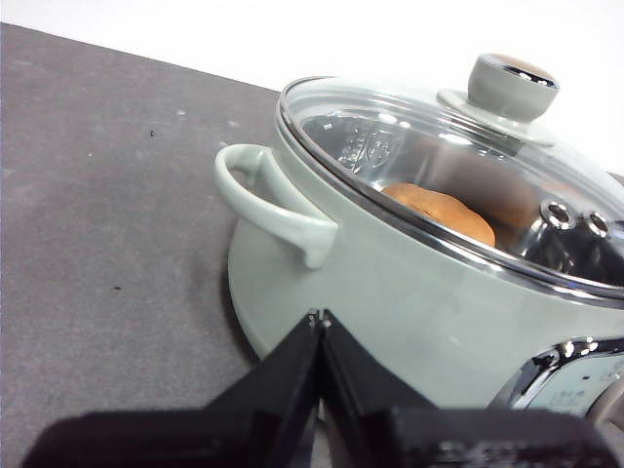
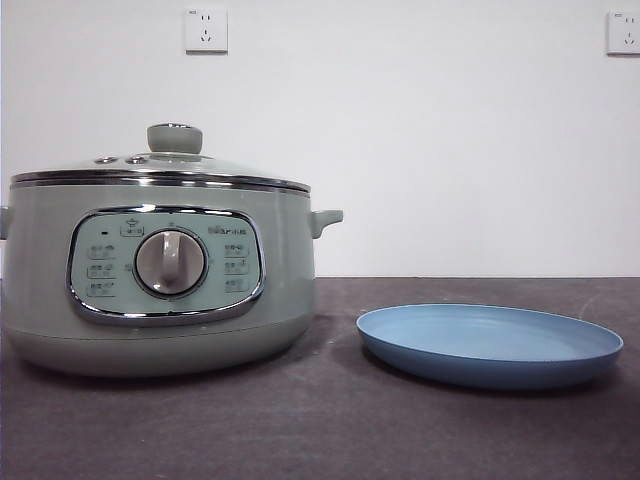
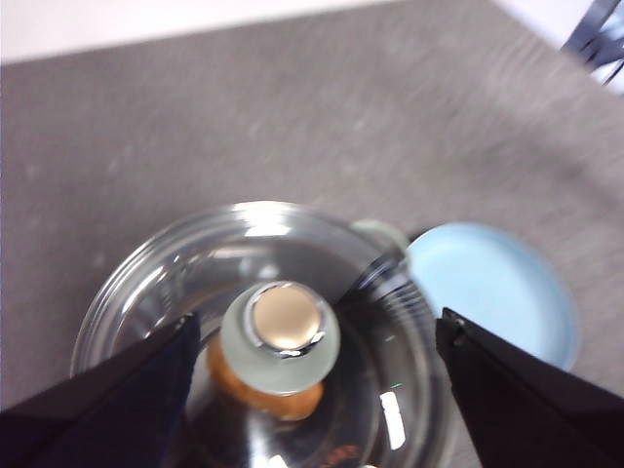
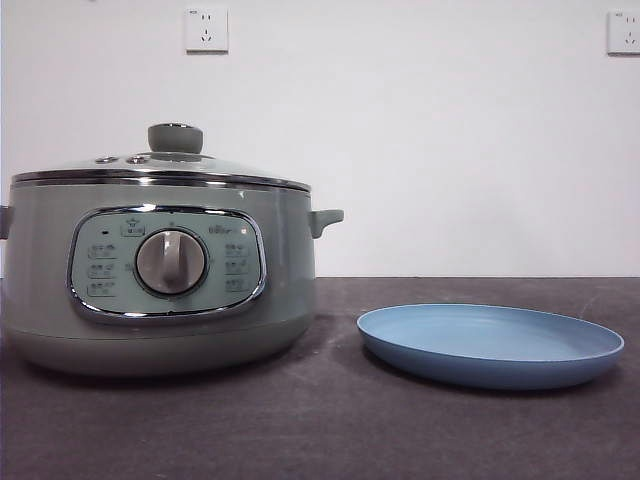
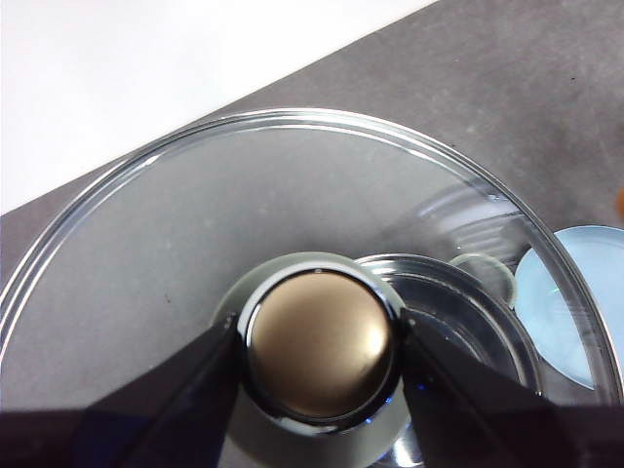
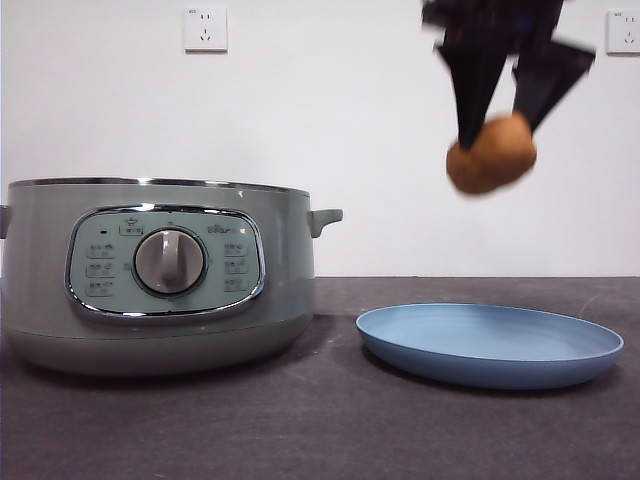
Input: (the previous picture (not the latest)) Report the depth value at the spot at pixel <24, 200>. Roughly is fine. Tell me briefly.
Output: Roughly 72 centimetres.
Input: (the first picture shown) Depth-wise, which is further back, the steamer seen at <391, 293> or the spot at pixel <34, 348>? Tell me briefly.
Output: The spot at pixel <34, 348> is the farther one.
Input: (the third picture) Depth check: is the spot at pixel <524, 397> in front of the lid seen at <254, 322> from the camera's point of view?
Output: yes
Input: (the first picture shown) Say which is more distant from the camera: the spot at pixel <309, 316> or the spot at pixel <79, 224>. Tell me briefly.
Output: It would be the spot at pixel <79, 224>.
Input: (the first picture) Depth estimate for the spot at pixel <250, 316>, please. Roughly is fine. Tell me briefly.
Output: Maybe 24 centimetres.
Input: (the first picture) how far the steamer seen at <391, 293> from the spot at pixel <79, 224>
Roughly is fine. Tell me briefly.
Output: Roughly 24 centimetres in a straight line.
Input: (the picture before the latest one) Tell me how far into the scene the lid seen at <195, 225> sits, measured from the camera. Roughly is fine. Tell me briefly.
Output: Its depth is about 65 centimetres.
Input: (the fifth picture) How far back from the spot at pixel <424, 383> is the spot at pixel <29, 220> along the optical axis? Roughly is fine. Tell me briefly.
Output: I'd say 60 centimetres.
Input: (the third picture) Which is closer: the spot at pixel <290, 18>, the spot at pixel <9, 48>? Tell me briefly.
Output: The spot at pixel <9, 48>, by the look of it.
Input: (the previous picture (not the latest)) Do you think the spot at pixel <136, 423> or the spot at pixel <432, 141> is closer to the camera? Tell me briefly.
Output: The spot at pixel <136, 423> is in front.
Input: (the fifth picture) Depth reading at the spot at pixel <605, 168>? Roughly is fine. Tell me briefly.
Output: Estimated at 62 centimetres.
